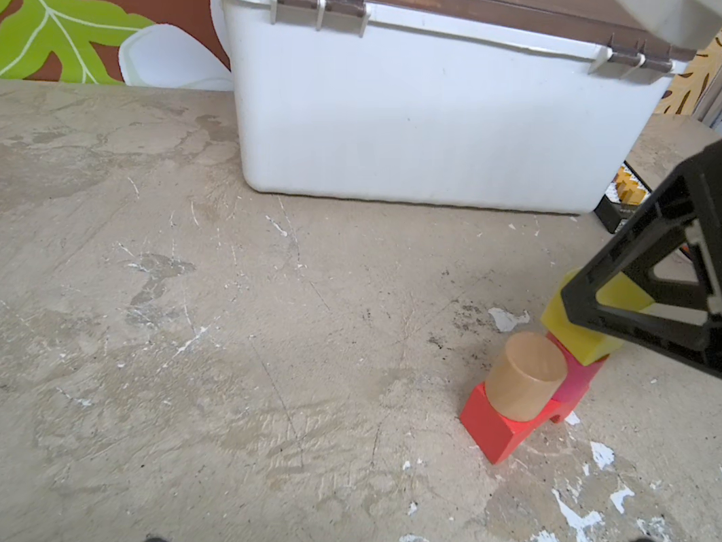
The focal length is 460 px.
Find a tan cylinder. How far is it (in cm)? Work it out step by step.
Pixel: (530, 370)
Edge pixels: (498, 411), (550, 340)
Apparent size = √((550 - 498)² + (411 - 340)²) = 88 px
Actual size ≈ 3.9 cm
Distance from the camera = focal length × actual size / apparent size = 460 × 3.9 / 88 = 20.4 cm
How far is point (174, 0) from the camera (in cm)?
43.1
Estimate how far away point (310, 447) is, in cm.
22.3
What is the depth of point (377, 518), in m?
0.21
